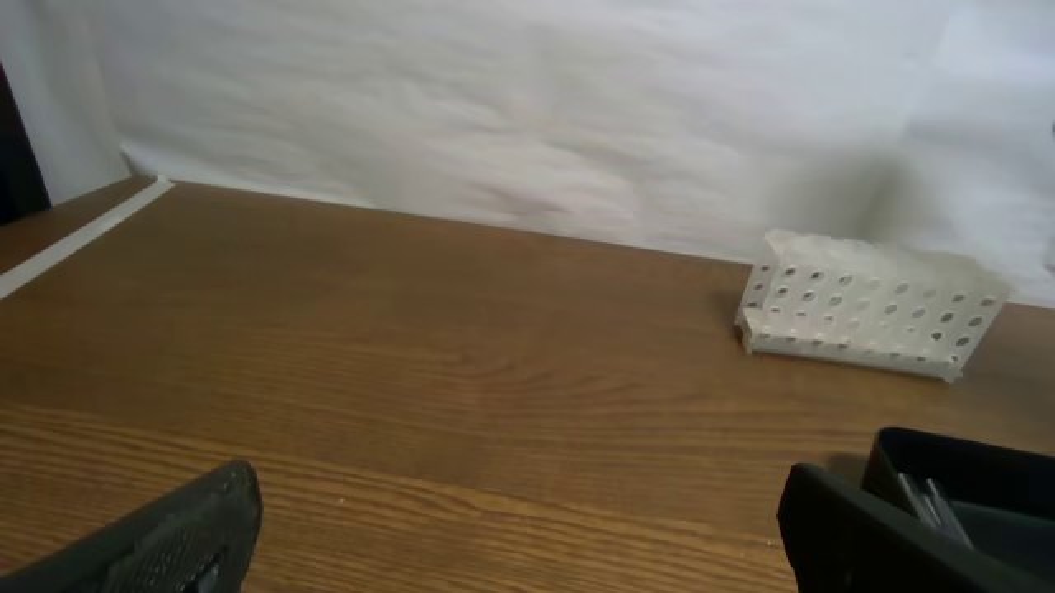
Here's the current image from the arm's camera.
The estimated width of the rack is 10.2 cm.
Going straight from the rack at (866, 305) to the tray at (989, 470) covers 14.8 cm.
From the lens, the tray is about 32.1 cm away.
